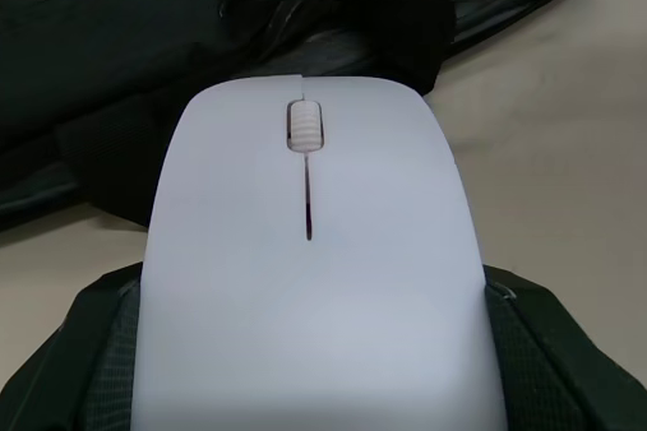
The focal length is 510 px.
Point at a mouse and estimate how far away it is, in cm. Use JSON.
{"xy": [319, 388], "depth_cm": 7.2}
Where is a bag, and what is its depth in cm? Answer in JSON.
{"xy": [47, 117], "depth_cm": 16.2}
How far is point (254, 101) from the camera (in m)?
0.104
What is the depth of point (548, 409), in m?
0.063
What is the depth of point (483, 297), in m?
0.078
